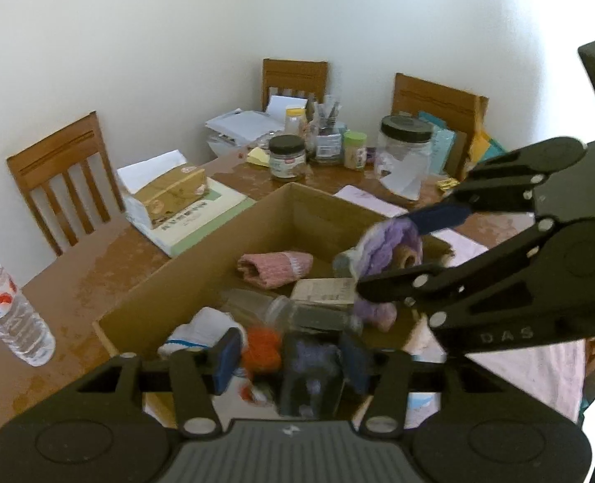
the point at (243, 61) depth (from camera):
133.0 centimeters
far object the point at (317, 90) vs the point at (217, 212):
the point at (317, 90)
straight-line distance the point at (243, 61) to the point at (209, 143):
46.4 centimeters
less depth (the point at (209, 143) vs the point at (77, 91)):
the point at (77, 91)
